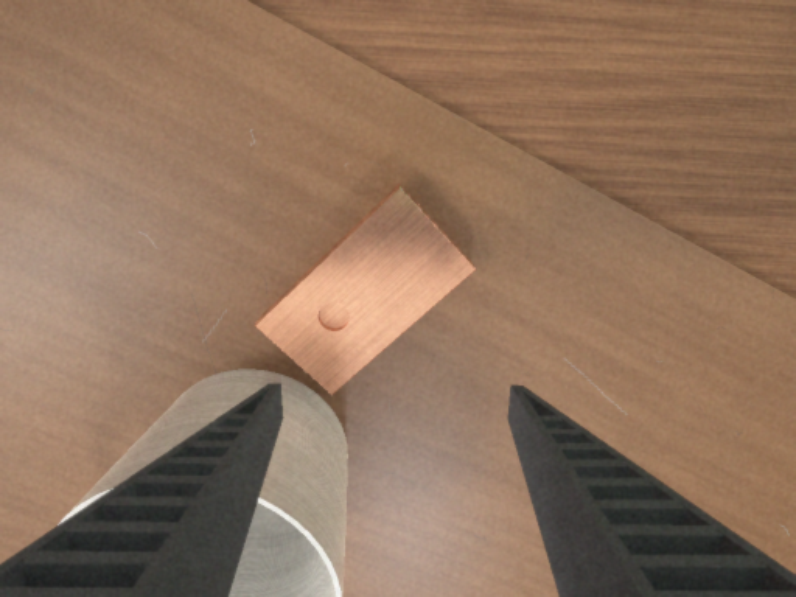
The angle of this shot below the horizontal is 72 degrees.
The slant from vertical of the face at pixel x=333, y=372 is 90 degrees.
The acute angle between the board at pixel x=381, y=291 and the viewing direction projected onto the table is 49 degrees.
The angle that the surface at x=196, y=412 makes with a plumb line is 4 degrees.
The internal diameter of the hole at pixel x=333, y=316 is 0.013 m.
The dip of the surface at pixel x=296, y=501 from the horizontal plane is 87 degrees.
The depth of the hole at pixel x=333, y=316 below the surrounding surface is 0.003 m.
